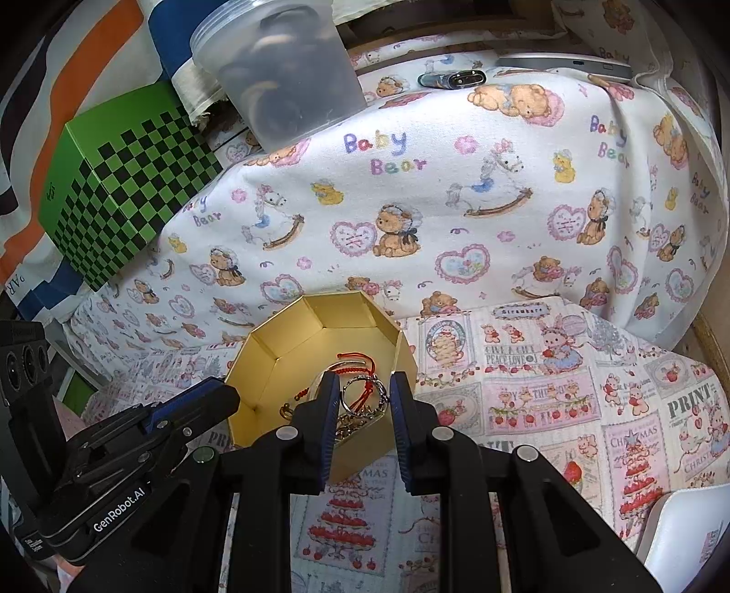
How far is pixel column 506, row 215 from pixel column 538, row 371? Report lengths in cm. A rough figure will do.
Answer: 9 cm
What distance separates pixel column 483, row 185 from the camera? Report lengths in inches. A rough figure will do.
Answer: 5 in
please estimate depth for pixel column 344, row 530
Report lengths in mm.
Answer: 116 mm
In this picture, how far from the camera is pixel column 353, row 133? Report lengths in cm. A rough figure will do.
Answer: 12 cm
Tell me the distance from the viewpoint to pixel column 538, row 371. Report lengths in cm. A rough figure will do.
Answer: 14 cm
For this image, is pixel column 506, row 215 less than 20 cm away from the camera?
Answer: Yep
